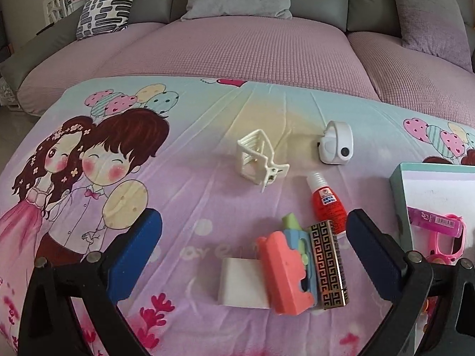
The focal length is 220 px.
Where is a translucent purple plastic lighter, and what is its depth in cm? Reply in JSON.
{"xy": [422, 218], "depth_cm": 16.9}
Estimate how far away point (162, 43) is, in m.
0.543
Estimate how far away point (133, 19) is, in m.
0.822
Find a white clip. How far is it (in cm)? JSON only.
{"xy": [260, 164], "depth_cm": 20.5}
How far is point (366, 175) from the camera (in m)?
0.234
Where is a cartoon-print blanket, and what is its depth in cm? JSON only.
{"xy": [120, 146], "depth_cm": 26.4}
